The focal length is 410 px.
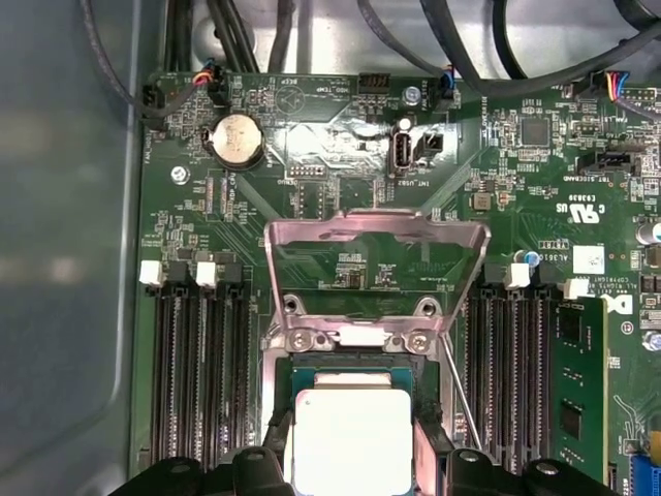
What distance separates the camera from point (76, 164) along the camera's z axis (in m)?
0.129

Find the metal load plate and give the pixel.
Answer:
[377, 221]

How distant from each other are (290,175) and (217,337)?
0.072 m

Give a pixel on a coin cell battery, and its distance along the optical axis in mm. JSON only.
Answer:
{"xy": [235, 140], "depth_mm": 163}

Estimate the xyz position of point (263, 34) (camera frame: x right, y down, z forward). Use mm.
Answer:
(-30, -102, 188)

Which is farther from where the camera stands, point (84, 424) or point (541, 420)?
point (541, 420)

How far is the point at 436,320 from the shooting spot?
0.164 m

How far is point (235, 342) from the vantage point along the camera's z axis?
0.162 meters

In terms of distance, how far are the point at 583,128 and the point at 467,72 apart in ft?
0.213

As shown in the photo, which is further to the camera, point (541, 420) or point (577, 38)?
point (577, 38)

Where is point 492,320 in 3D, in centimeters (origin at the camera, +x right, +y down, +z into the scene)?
(6.5, 2.7, 16.3)

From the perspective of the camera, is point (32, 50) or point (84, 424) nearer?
point (32, 50)

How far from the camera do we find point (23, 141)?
105 millimetres

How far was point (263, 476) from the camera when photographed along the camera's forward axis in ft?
0.311

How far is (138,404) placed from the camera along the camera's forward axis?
0.162m

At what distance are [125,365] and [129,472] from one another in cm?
4.5

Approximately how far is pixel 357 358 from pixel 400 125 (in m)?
0.092

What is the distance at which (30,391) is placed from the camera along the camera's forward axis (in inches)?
4.35

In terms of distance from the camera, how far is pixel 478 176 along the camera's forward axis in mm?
169

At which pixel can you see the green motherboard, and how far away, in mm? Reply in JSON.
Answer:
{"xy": [311, 176], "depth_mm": 169}
